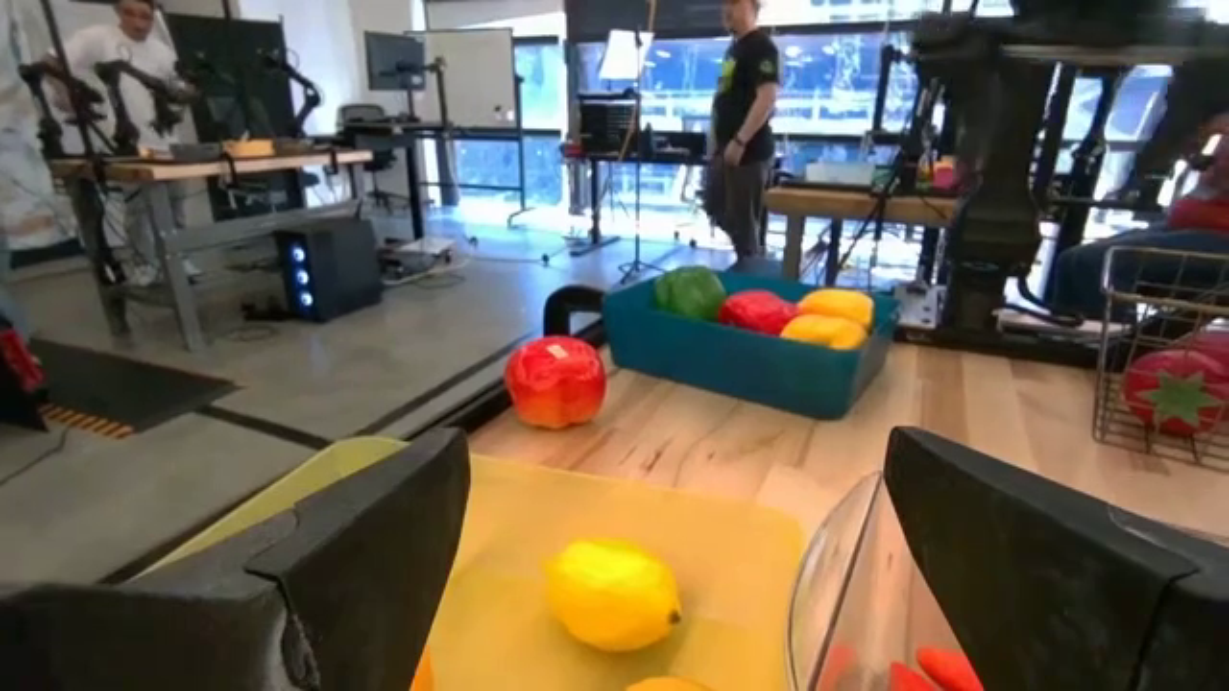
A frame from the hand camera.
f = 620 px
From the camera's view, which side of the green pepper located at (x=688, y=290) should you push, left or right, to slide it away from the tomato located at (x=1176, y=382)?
right
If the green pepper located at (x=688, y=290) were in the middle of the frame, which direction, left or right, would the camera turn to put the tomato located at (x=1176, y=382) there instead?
right
